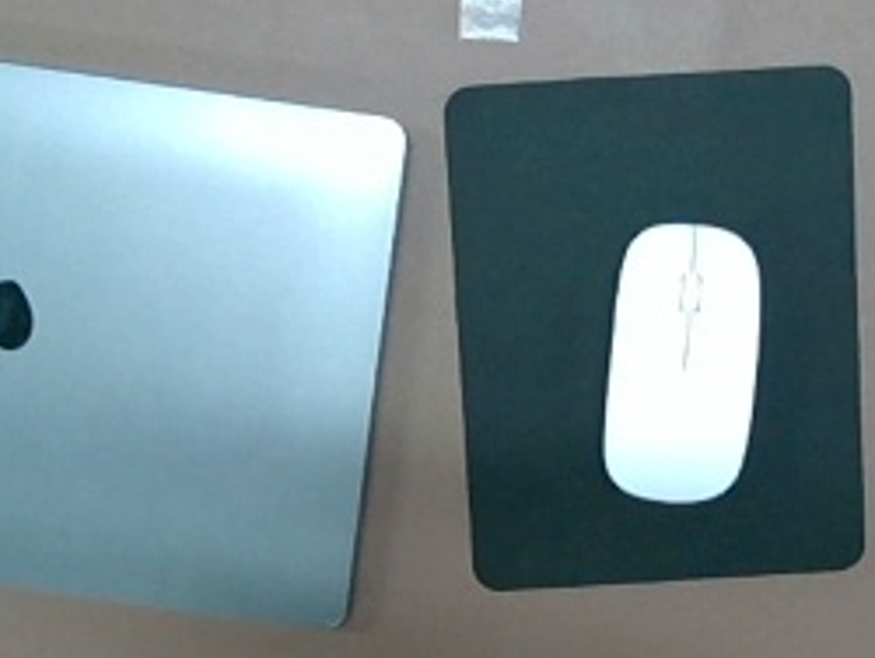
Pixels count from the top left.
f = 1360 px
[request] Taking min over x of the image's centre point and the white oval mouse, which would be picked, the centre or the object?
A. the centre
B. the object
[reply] A
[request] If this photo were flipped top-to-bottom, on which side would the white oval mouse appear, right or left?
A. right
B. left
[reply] A
